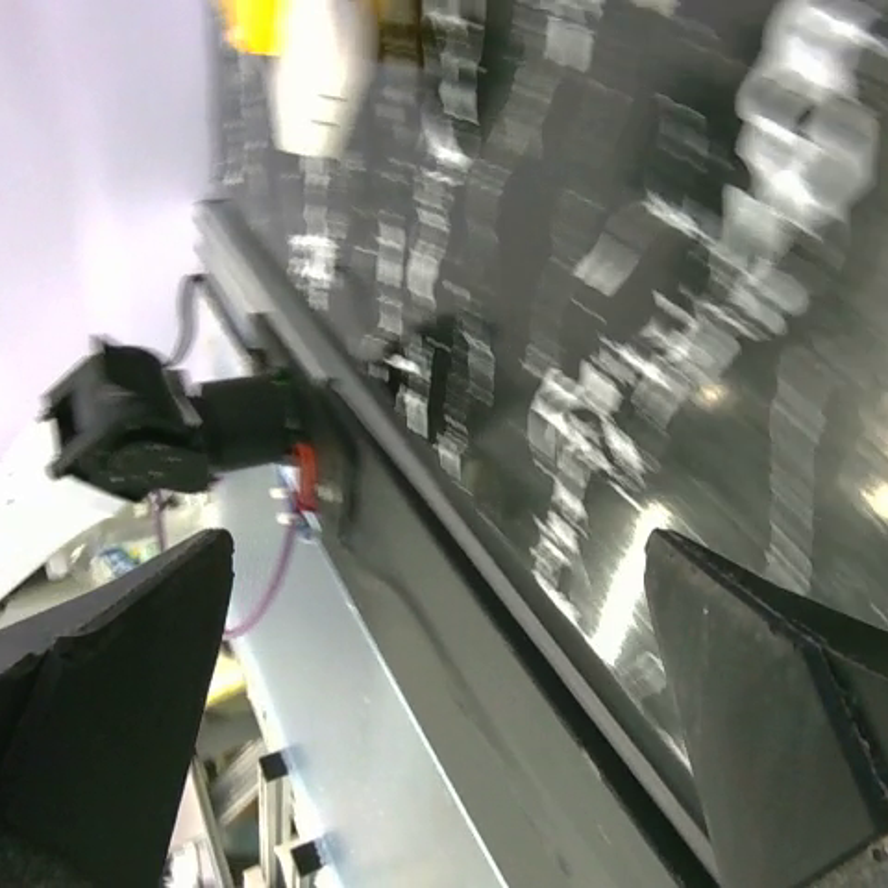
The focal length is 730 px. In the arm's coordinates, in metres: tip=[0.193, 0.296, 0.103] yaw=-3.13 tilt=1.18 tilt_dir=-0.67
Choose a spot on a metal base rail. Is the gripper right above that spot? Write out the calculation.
Metal base rail: pixel (456, 611)
Where the gripper would land: (742, 483)
Offset right in the picture: about -0.156 m
Offset up in the picture: about -0.104 m
Picture right, in the arm's axes = (cos(yaw), sin(yaw)) = (cos(-3.13), sin(-3.13)) = (-1.000, -0.012)
Picture up, in the arm's axes = (-sin(yaw), cos(yaw)) = (0.012, -1.000)
Move = offset right * picture right + offset up * picture up = -0.156 * (-1.000, -0.012) + (-0.104) * (0.012, -1.000) = (0.155, 0.106) m
Goal = tip + move = (0.193, 0.296) + (0.155, 0.106) = (0.348, 0.402) m
Length of the move = sqrt(0.155^2 + 0.106^2) = 0.188 m
Lined up (within 0.02 m)? 0.188 >= 0.02, so no
